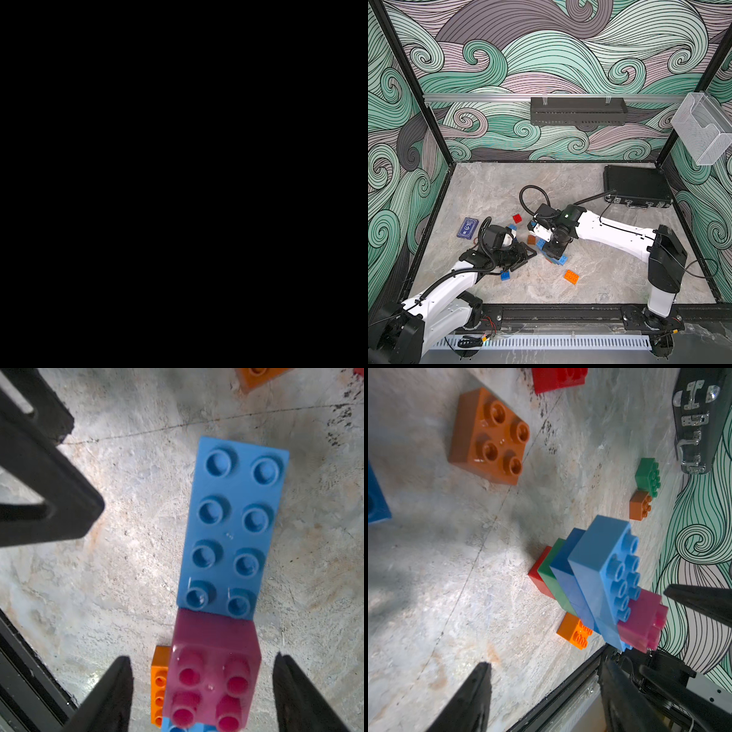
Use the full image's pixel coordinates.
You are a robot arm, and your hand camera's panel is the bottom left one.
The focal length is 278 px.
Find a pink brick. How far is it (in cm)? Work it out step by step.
Location: (213, 675)
Edges: (168, 667), (256, 682)
Span in pixels = sqrt((256 - 168)**2 + (682 - 667)**2) = 89 px
True span ~ 3.1 cm
Distance = focal length * true span / span in pixels = 278 * 3.1 / 89 = 9.7 cm
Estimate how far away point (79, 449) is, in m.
0.174
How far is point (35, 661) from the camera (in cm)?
21.5
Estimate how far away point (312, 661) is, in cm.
20.9
